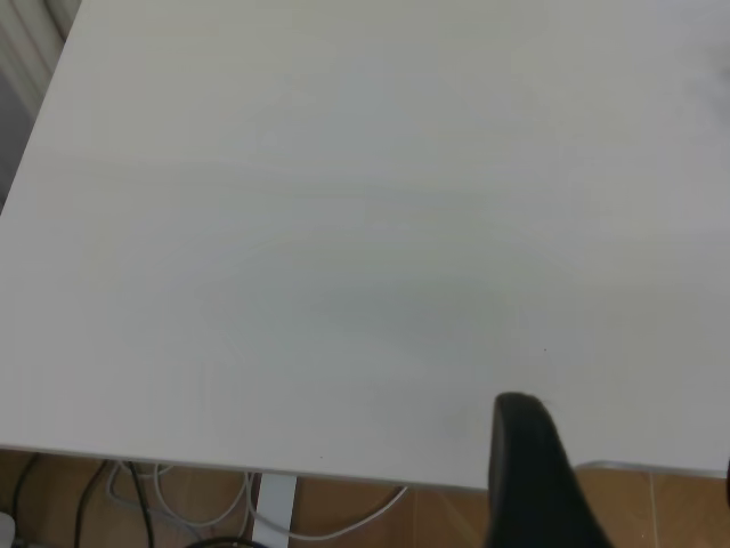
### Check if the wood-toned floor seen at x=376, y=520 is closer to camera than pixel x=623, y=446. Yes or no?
no

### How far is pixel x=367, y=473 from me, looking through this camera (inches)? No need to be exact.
17 in

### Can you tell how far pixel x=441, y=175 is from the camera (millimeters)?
539 mm

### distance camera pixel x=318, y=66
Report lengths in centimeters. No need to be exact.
59 cm

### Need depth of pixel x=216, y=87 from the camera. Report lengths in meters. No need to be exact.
0.58 m

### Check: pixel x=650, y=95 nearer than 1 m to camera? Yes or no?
yes

